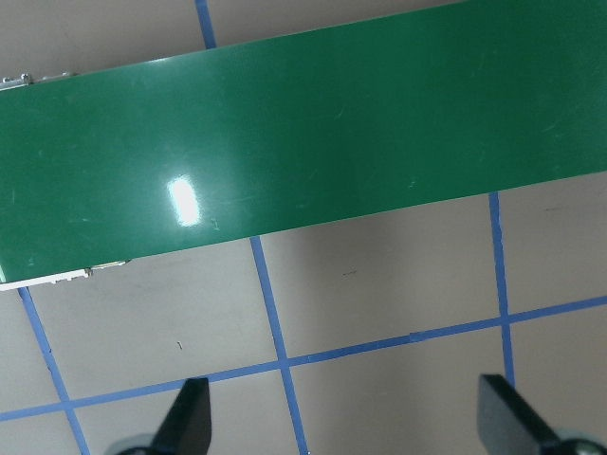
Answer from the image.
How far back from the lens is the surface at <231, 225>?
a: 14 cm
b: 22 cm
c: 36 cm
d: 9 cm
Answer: c
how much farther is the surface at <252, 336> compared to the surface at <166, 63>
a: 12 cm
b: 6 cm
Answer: a
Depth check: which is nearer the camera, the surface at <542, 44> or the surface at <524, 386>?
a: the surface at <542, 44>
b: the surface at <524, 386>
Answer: a
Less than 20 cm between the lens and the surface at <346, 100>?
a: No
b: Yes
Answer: a
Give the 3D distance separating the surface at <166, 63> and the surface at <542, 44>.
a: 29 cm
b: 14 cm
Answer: a
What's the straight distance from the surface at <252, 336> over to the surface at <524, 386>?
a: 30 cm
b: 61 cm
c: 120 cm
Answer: a
